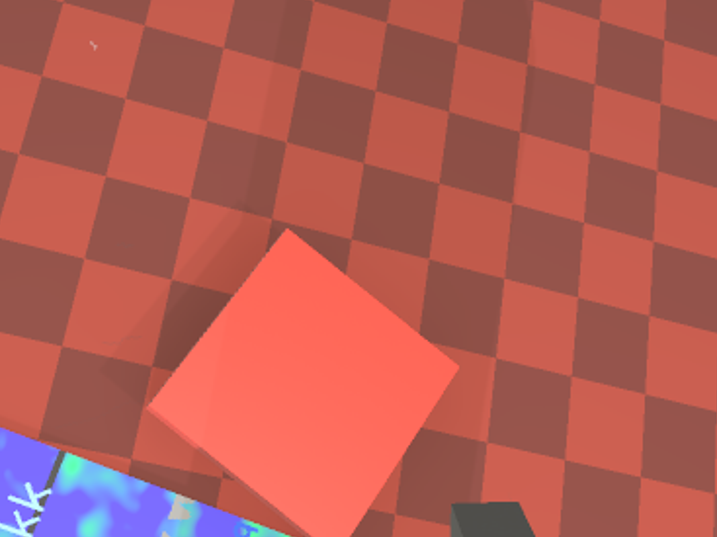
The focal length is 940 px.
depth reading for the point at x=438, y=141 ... 281 mm
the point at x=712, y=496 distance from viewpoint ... 283 mm
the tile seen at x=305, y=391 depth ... 241 mm
